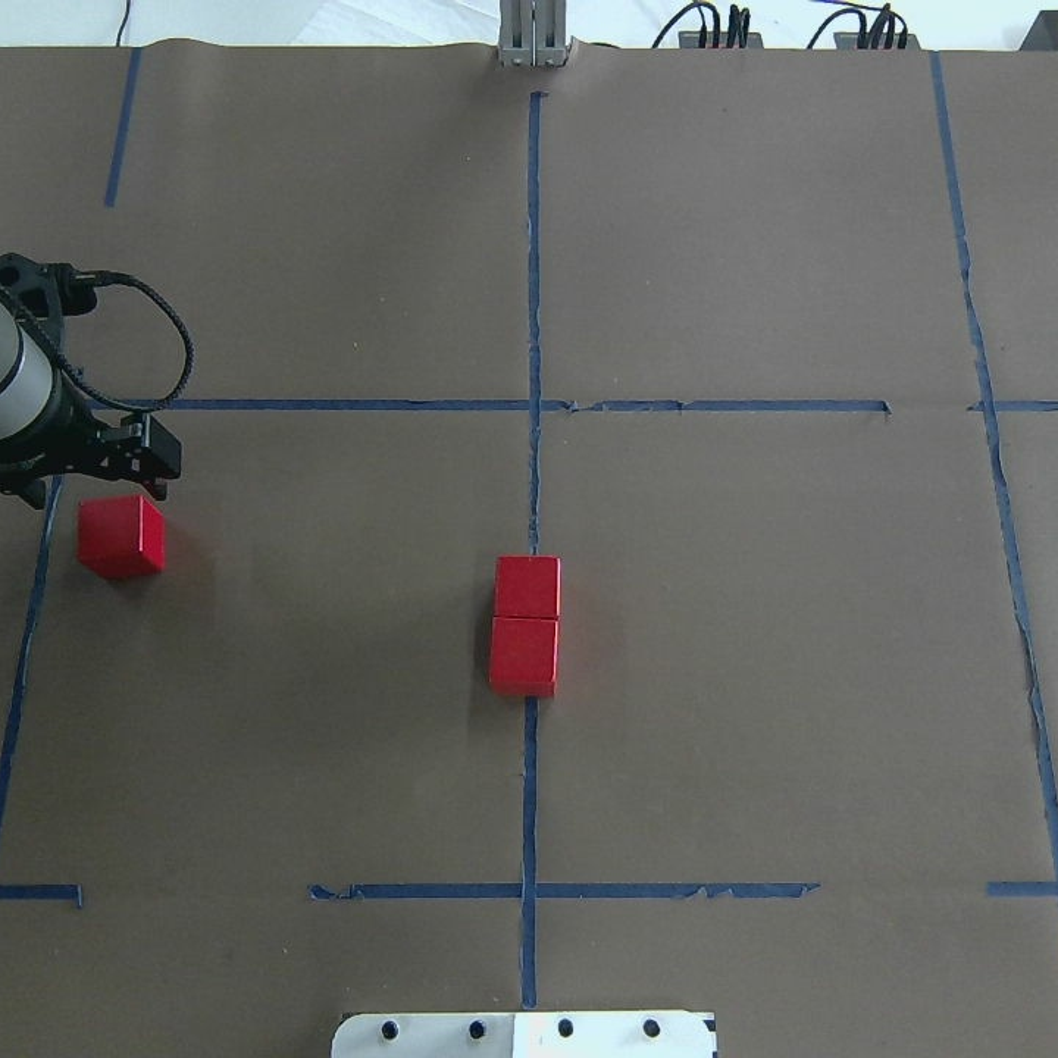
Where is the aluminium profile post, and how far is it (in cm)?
(532, 33), 99.2 cm
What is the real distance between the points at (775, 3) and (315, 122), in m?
0.57
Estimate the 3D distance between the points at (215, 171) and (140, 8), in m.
0.38
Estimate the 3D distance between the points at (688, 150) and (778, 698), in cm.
53.4
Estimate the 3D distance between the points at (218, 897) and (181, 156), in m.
0.68
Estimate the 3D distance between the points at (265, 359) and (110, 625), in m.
0.26
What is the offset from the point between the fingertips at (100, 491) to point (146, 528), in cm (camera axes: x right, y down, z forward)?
2.8, 2.8, 1.8
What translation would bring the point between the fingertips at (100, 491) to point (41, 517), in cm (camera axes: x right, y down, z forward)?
-7.6, 2.0, 6.2
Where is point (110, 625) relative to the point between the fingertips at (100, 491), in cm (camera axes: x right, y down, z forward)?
-0.6, 10.6, 3.2
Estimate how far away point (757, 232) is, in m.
0.97
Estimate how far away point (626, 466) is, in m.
0.88
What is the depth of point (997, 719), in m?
0.80
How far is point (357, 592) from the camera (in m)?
0.84
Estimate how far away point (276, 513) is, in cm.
86.0
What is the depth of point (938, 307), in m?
0.94
